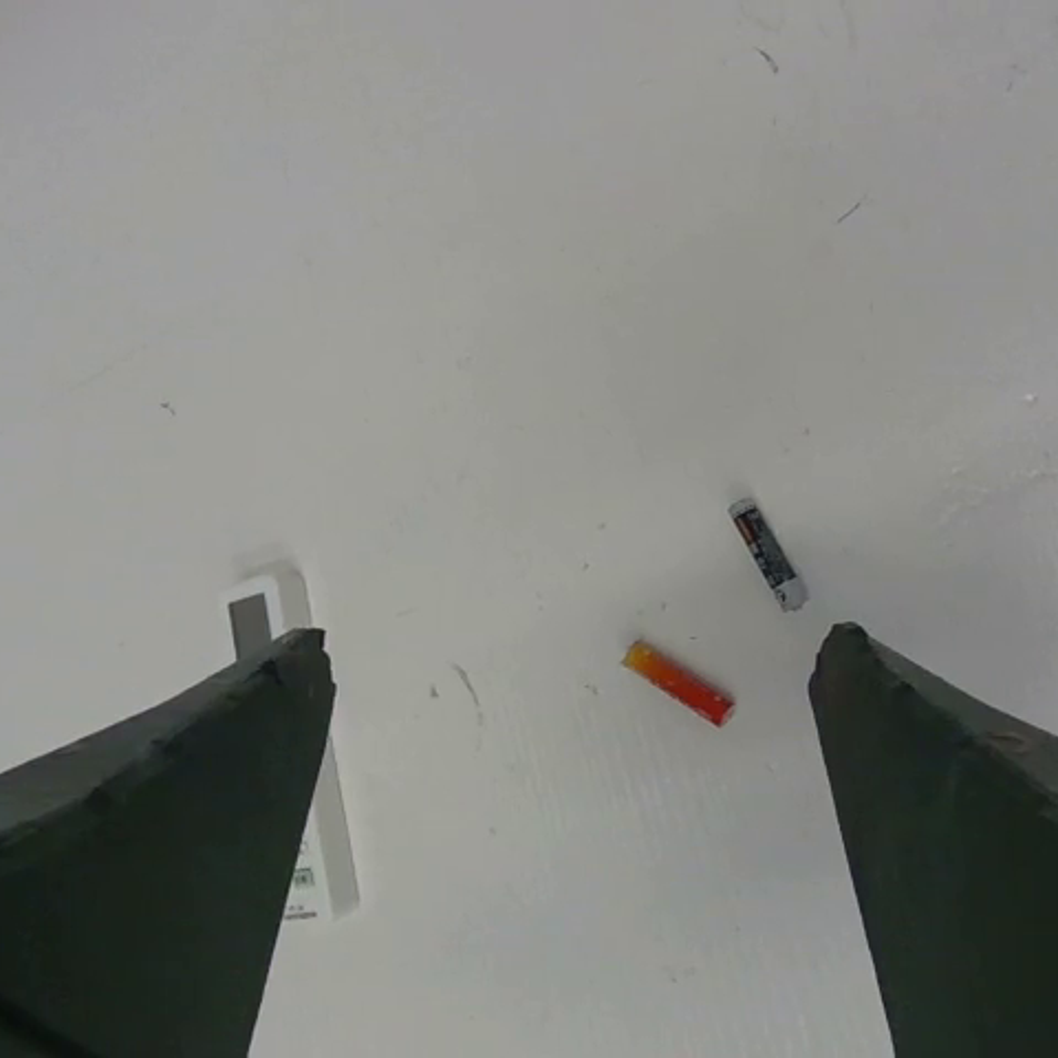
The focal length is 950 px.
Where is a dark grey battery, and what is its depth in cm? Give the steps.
Location: (770, 554)
Edge pixels: (738, 500), (799, 610)
Size in pixels = √((799 - 738)² + (610 - 500)²) = 126 px
True size ≈ 4.5 cm
Depth = focal length · true size / size in pixels = 950 · 4.5 / 126 = 33.9 cm
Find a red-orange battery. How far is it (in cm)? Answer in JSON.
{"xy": [679, 684], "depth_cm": 34.6}
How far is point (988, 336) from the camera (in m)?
0.316
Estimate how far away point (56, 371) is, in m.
0.511
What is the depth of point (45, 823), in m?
0.075
